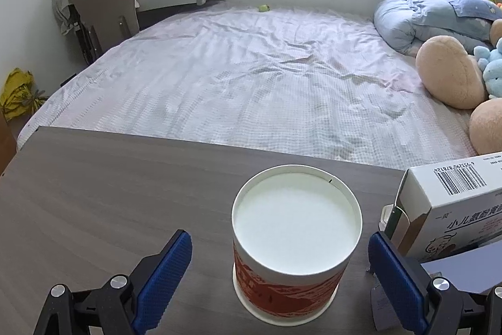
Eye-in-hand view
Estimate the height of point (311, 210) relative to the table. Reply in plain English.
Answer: Point (311, 210) is 7.2 centimeters above the table.
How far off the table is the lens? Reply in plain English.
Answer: The camera is 16.1 centimeters above the table.
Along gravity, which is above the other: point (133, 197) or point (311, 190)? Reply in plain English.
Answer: Of point (133, 197) and point (311, 190), point (311, 190) is higher.
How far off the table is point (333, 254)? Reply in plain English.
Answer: Relative to the table, the height of point (333, 254) is 7.1 centimeters.
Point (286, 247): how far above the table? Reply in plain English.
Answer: Point (286, 247) is 7.1 centimeters above the table.
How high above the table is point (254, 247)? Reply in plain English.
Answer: Point (254, 247) is 7.1 centimeters above the table.
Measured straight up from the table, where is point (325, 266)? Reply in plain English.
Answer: Relative to the table, the height of point (325, 266) is 7.1 centimeters.
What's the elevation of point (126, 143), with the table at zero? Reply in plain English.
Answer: Relative to the table, the height of point (126, 143) is 0.0 centimeters.
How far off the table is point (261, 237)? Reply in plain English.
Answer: Measured up from the table, point (261, 237) is at 7.1 centimeters.
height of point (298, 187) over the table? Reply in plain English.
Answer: Measured up from the table, point (298, 187) is at 7.3 centimeters.
